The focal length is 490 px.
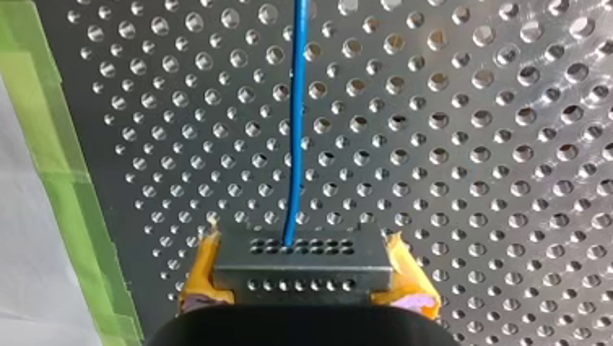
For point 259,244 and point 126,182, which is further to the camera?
point 126,182

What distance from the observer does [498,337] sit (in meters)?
0.31

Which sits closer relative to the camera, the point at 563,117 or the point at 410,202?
the point at 563,117

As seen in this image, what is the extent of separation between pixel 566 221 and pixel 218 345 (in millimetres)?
241

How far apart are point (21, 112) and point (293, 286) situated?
271 millimetres

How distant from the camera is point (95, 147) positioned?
1.007ft

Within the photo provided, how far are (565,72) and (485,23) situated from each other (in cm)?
4.3

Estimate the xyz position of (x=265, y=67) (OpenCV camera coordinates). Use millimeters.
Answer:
(-21, -55, 257)

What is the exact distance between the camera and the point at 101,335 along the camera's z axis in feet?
1.32

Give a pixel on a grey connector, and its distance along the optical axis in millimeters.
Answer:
(303,260), 113 millimeters

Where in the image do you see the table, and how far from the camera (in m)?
(475,138), 0.252 m

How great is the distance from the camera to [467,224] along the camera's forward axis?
0.906 ft

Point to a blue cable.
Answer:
(298, 98)

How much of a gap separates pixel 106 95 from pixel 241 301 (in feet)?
0.70

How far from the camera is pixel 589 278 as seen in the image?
279 mm

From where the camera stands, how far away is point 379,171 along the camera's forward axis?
0.28 metres

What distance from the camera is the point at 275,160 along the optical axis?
283 mm

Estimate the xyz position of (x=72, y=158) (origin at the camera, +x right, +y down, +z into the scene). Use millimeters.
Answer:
(-152, -9, 316)

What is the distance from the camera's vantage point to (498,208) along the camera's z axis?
269mm

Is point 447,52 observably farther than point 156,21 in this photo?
No
